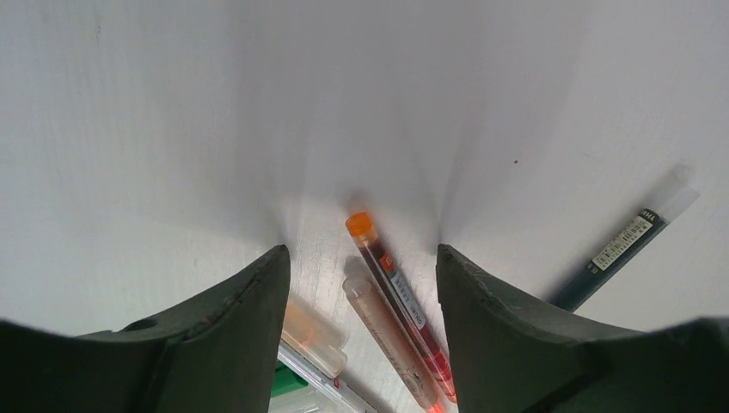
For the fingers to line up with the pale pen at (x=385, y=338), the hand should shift 1.0 cm to the right.
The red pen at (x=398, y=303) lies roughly 3.0 cm from the fingertips.
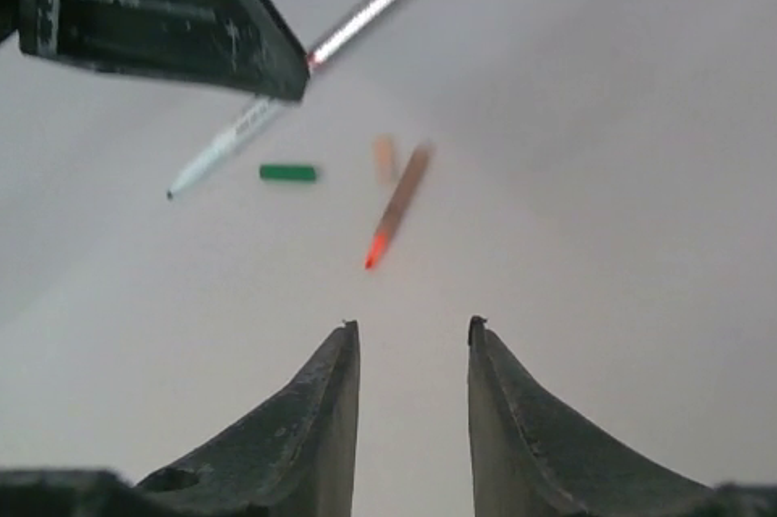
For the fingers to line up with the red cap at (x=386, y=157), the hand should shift 2.4 cm to the left.
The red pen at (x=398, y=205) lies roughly 34.3 cm from the fingertips.
